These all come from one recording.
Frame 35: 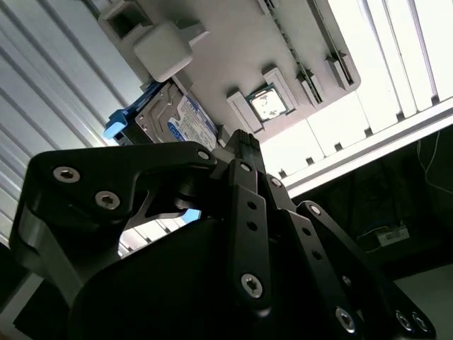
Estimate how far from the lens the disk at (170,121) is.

Around 0.230 m.

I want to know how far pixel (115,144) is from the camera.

Around 0.372 m.

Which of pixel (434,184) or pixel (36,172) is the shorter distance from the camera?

Pixel (36,172).

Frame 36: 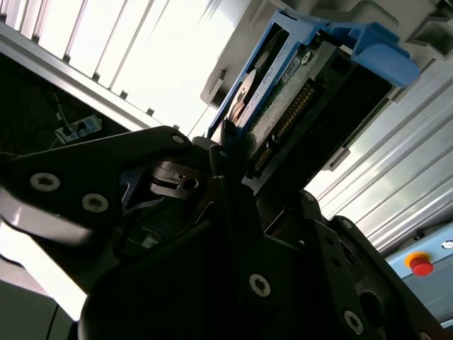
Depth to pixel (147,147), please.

Around 0.099 m.

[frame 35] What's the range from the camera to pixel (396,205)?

Around 1.389 m.

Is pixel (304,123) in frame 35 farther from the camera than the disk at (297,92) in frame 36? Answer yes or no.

Yes.

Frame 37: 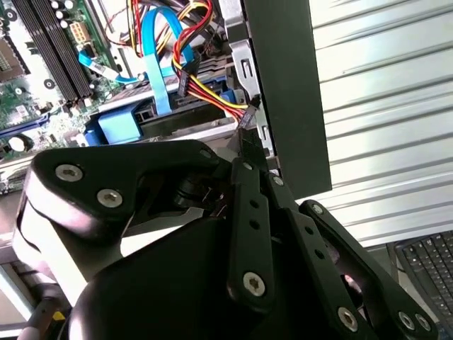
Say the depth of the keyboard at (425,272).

Around 0.595 m.

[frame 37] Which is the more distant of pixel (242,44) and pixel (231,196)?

Pixel (242,44).

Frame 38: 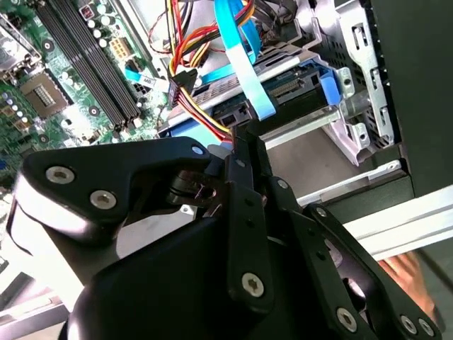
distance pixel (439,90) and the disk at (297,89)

Around 0.072 m.

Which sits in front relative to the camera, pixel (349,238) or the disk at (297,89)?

Pixel (349,238).

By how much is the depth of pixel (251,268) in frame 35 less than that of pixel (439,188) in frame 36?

0.338 m.

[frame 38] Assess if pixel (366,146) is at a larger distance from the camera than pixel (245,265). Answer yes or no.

Yes.

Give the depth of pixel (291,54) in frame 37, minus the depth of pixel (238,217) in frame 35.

0.083 m.

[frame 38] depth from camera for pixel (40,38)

Around 0.281 m.

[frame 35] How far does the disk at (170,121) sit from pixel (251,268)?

Around 0.179 m.

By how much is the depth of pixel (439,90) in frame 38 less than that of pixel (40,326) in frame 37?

0.369 m.

